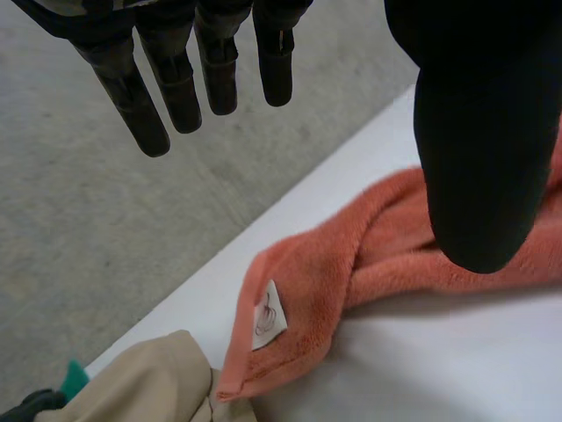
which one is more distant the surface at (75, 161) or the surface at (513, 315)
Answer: The surface at (75, 161)
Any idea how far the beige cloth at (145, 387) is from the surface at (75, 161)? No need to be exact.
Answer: 40cm
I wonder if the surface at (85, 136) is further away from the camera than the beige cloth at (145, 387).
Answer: Yep
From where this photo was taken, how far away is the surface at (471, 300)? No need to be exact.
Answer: 21cm
